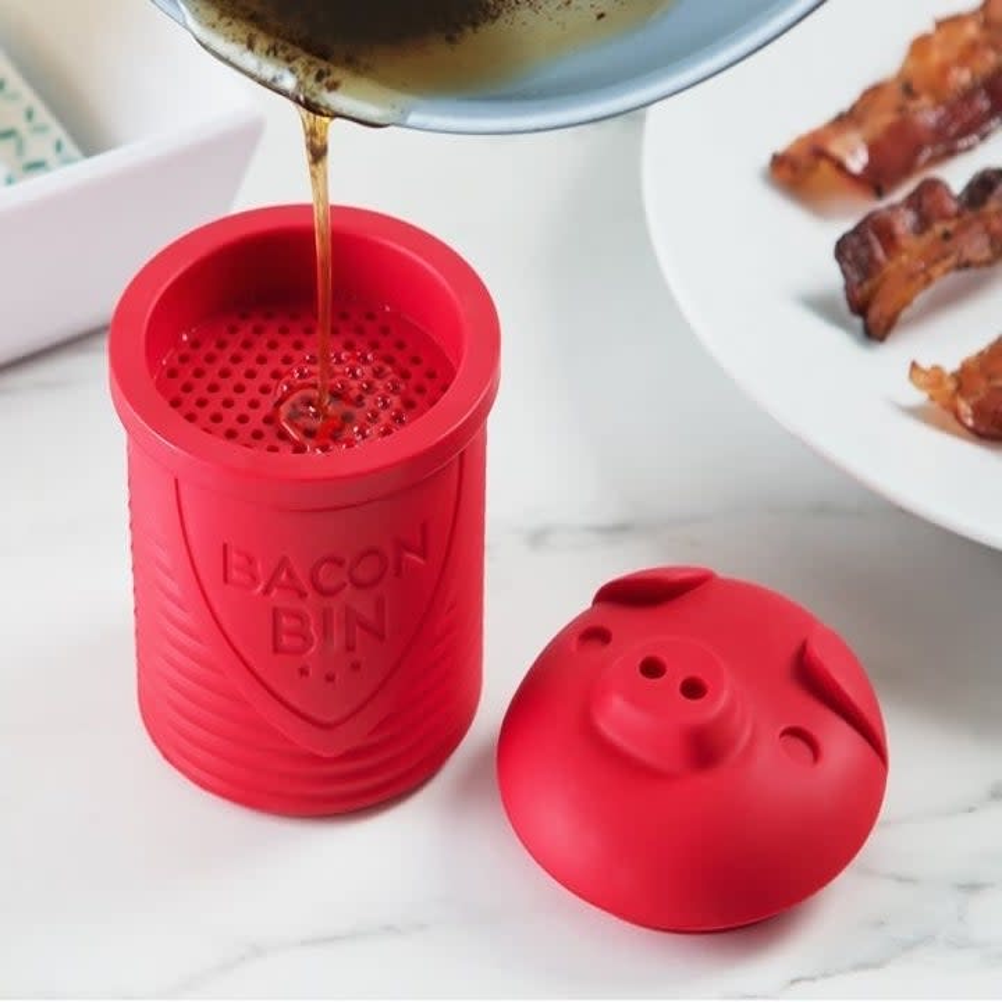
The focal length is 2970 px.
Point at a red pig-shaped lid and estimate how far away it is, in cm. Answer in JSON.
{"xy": [693, 752], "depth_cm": 66.9}
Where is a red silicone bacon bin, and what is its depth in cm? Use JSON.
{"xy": [306, 515], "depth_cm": 65.2}
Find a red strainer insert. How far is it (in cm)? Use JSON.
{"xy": [283, 376], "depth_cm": 69.6}
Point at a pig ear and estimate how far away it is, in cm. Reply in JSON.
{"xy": [842, 686], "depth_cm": 68.8}
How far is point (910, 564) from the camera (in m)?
0.783
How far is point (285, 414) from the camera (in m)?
0.685
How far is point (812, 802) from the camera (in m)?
0.674
